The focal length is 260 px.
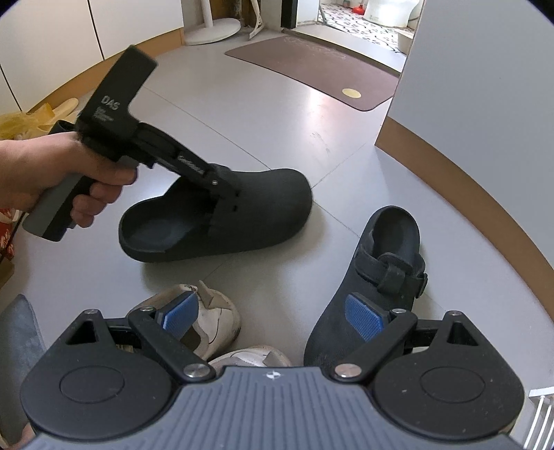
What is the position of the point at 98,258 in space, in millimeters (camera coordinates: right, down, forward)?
(-309, 55, 367)

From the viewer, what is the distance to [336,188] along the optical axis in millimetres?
460

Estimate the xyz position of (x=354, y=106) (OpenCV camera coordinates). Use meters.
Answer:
(0.209, -0.321, 0.621)

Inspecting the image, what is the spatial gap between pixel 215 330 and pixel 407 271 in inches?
9.39

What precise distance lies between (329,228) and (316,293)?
0.368 feet

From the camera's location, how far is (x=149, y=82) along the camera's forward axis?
2.286 feet

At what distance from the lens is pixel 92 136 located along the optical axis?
18.2cm

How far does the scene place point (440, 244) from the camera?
0.413 m

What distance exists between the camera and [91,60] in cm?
60.5

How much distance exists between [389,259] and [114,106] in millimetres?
330

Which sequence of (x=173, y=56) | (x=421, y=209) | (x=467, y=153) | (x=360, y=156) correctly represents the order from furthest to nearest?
1. (x=173, y=56)
2. (x=360, y=156)
3. (x=421, y=209)
4. (x=467, y=153)

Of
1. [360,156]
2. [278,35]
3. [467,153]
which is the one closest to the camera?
[467,153]

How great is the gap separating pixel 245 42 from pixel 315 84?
474 mm

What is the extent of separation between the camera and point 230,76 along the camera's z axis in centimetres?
69.2

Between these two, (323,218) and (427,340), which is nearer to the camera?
(427,340)

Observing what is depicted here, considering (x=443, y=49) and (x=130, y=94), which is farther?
(x=443, y=49)

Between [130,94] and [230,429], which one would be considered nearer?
[230,429]

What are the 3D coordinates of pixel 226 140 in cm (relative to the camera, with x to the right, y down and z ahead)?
(-10.8, -18.2, 52.2)

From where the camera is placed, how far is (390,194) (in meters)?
0.464

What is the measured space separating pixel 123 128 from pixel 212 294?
0.181m

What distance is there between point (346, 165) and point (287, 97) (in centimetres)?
27.4

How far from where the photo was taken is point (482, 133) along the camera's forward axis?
0.314 m

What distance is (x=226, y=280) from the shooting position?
1.186ft
